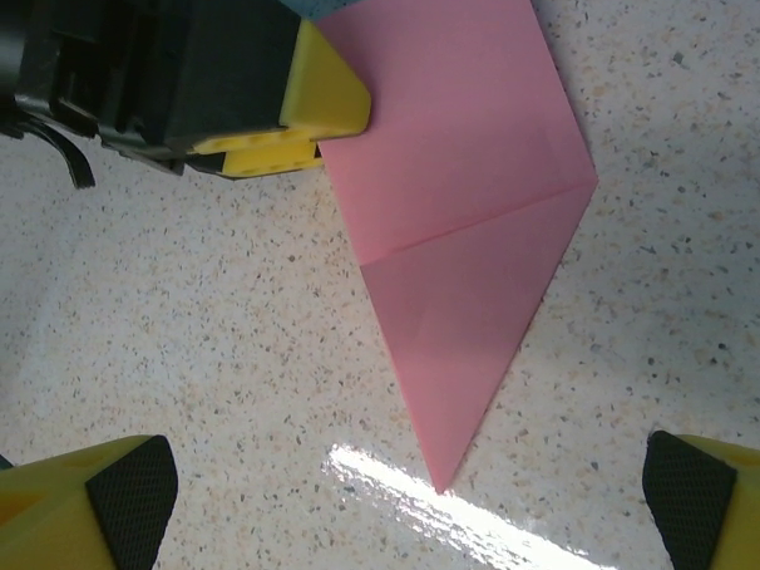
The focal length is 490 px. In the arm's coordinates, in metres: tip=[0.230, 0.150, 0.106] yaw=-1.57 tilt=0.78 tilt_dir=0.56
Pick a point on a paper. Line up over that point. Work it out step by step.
Paper: at (464, 190)
Where the gripper would land: (538, 414)
Gap right in the picture ≈ -0.021 m
Gap up in the picture ≈ 0.086 m
Picture right, in the arm's axes = (cos(yaw), sin(yaw)) = (cos(-1.57), sin(-1.57)) = (0.001, -1.000)
Picture up, in the arm's axes = (-sin(yaw), cos(yaw)) = (1.000, 0.001)
Move = gap right · picture right + gap up · picture up = -0.021 · (0.001, -1.000) + 0.086 · (1.000, 0.001) = (0.086, 0.021) m
Goal = tip + move = (0.230, 0.150) + (0.086, 0.021) = (0.316, 0.171) m
Length of the move = √(0.086² + 0.021²) = 0.089 m
Lined up already (within 0.02 m)? 0.089 ≥ 0.02, so no
